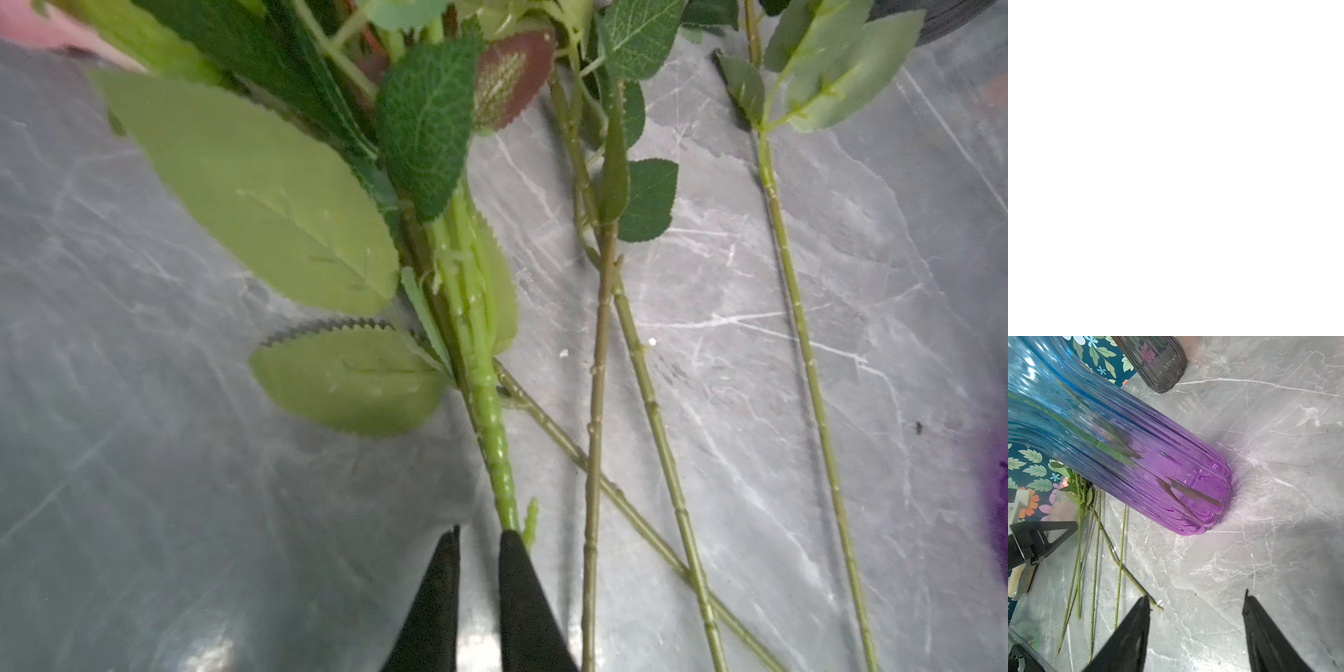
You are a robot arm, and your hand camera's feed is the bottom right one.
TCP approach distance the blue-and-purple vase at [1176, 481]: 9cm
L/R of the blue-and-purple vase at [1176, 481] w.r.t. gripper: Left
